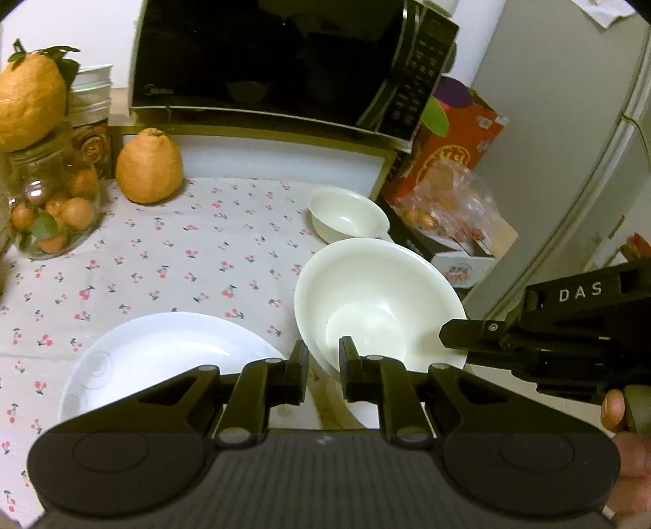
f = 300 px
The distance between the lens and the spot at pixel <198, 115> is 41 centimetres.
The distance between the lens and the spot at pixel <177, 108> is 32 centimetres.
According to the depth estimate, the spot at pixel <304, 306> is 19 centimetres from the camera.
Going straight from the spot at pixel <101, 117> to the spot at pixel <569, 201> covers 93 centimetres.
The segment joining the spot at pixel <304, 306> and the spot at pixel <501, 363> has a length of 13 centimetres.
